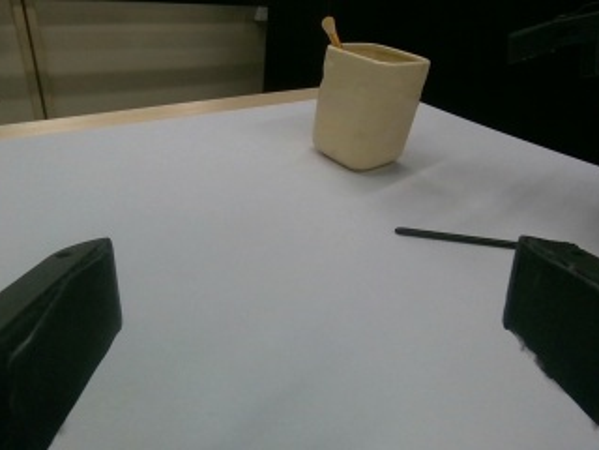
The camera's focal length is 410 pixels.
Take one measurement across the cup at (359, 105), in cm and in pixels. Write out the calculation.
Physical size ≈ 9.6 cm
Edges: (319, 95), (412, 118)
Size in the image = √((412 - 319)² + (118 - 95)²) = 96 px
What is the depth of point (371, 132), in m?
0.393
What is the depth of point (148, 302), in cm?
23.9
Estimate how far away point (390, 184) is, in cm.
40.6
